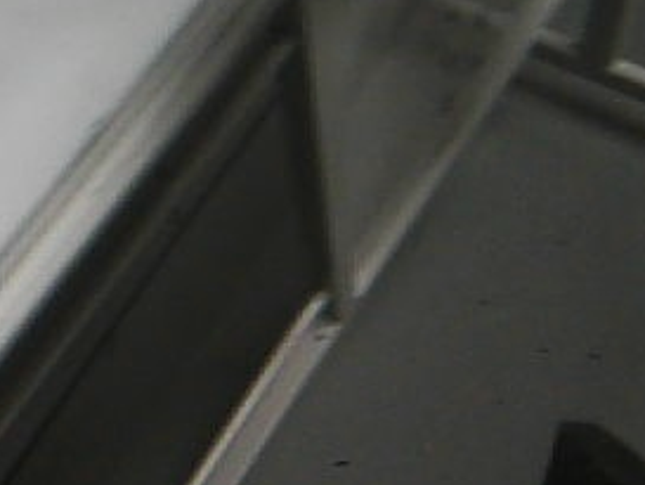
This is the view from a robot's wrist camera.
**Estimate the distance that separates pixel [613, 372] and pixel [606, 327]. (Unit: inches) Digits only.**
2

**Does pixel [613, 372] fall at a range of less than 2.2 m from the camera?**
yes

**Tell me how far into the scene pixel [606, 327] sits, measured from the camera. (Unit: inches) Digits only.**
48

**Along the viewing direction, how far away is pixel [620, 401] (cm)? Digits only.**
118

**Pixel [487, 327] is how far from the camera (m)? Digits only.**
1.22

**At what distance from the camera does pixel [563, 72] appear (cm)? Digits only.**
134

